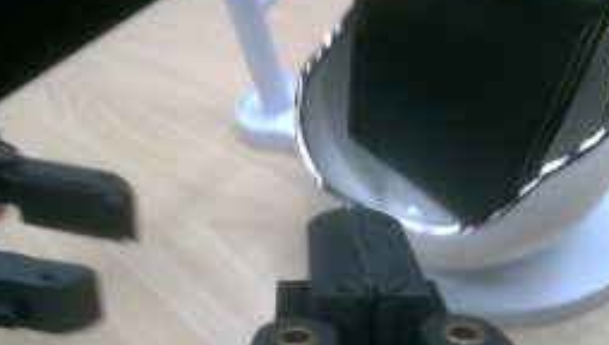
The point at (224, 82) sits 40 cm from the camera.
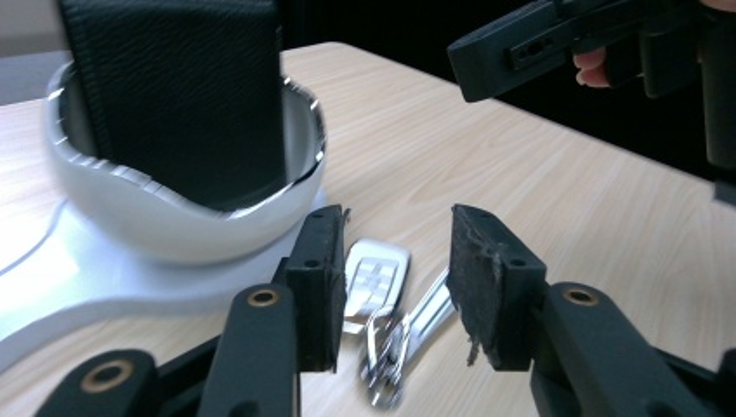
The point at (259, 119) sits 21 cm from the camera.
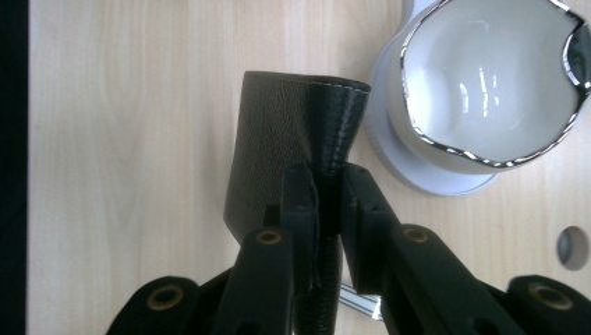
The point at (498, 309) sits 5 cm from the camera.
